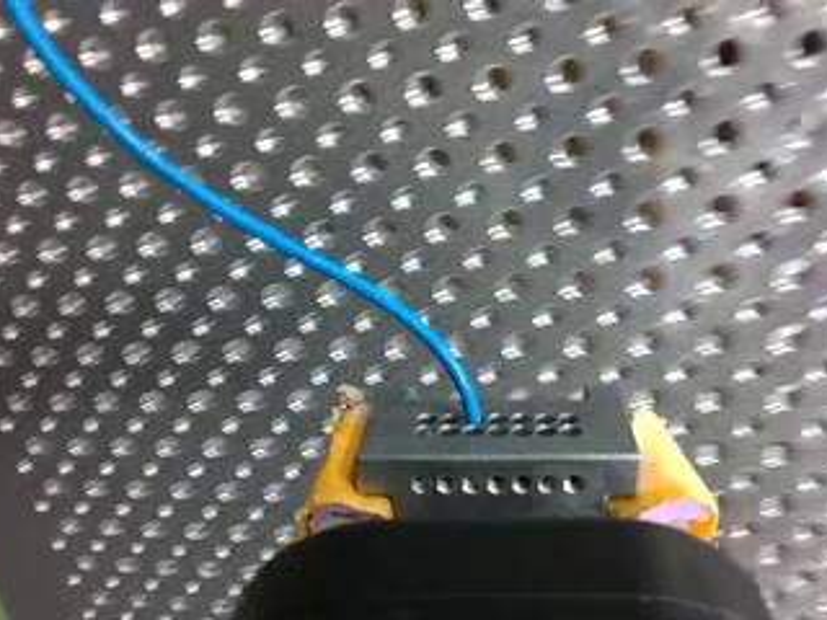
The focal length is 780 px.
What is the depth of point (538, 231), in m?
0.230
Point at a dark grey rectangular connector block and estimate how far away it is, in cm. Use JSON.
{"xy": [531, 466], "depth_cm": 11.1}
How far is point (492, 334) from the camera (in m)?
0.249
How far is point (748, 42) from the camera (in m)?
0.196
